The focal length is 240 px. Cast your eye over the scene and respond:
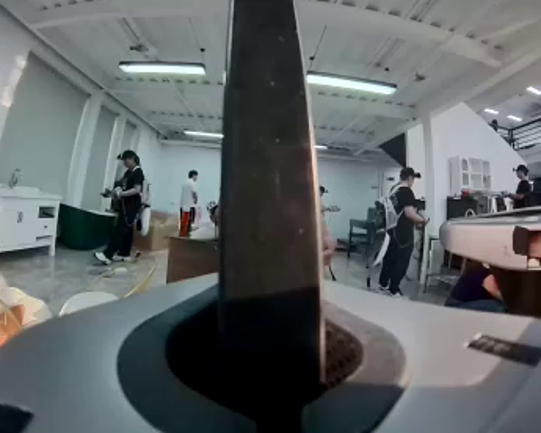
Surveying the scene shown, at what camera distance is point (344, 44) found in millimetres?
2091

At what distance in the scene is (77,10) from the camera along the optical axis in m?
1.348

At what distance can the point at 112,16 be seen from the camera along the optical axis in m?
1.438

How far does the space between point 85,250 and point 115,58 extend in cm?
286.5

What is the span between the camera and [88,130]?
3.138 metres

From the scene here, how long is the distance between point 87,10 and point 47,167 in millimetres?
2288

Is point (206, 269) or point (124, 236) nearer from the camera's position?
point (206, 269)

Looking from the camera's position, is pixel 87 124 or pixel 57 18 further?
pixel 87 124

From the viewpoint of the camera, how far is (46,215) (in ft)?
7.584

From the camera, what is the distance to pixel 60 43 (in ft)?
5.986

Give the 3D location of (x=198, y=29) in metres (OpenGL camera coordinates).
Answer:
(-0.775, 1.984, -1.943)

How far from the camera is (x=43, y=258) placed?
2225mm

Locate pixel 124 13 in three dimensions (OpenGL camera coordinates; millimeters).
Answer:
(-1383, 1823, -1430)

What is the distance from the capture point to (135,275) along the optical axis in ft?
8.642

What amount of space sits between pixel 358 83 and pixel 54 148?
14.117 ft

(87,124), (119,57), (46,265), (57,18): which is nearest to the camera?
(57,18)

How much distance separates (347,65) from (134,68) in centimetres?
272.2

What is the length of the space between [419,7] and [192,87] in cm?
335.3

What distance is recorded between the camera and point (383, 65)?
94.29 inches

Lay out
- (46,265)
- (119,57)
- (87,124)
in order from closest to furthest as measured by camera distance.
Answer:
(46,265) → (119,57) → (87,124)

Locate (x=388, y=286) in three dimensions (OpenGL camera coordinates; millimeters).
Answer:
(1530, -966, -3066)

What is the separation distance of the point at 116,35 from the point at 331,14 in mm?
2543

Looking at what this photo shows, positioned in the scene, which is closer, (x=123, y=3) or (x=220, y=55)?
(x=123, y=3)
